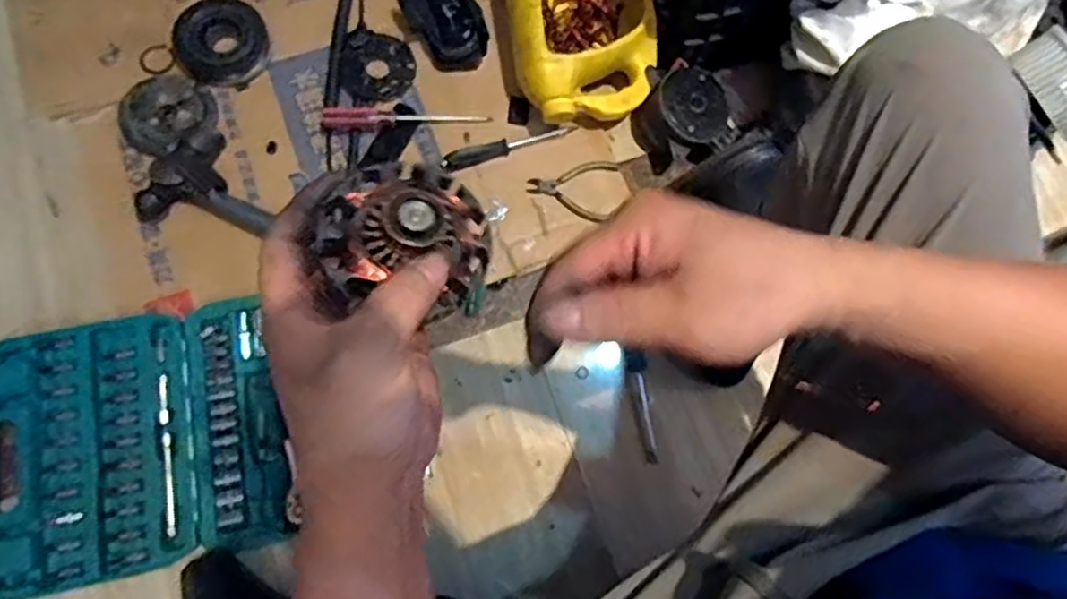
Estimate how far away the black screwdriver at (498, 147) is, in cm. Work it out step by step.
Opposite edges: (440, 167), (571, 128)
True size parallel to the image plane ≈ 16.9 cm
Size in pixels = sqrt((571 - 440)^2 + (167 - 128)^2) = 137 px
Focal length ≈ 700 px
Depth = focal length * true size / size in pixels = 700 * 16.9 / 137 = 86.4 cm
